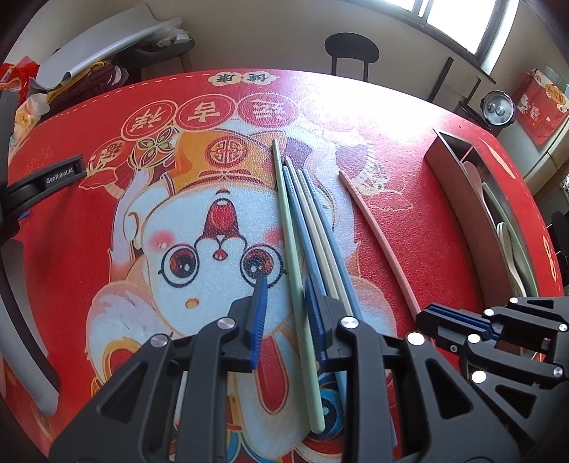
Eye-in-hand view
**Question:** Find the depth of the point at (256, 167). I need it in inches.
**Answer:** ~7 inches

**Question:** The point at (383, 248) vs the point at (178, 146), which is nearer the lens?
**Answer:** the point at (383, 248)

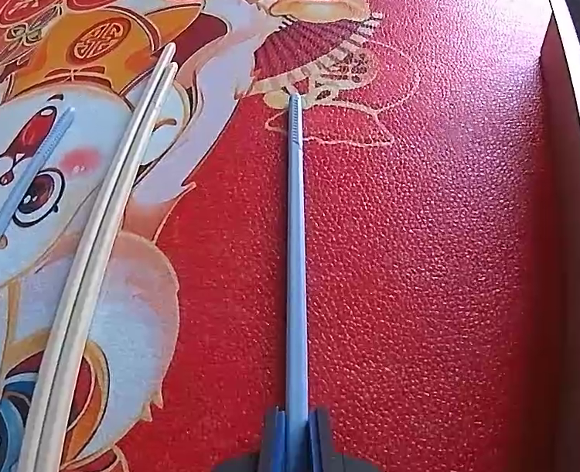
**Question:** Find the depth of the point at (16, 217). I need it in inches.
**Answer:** ~7 inches

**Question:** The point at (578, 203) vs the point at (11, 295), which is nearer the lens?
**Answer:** the point at (578, 203)

